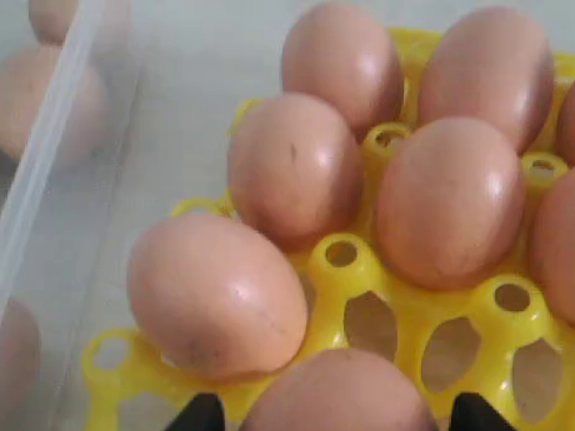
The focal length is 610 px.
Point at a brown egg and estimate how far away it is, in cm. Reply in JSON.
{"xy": [489, 71], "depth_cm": 18.7}
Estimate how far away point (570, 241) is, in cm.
15.4
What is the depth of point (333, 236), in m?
0.174
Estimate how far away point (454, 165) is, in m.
0.160
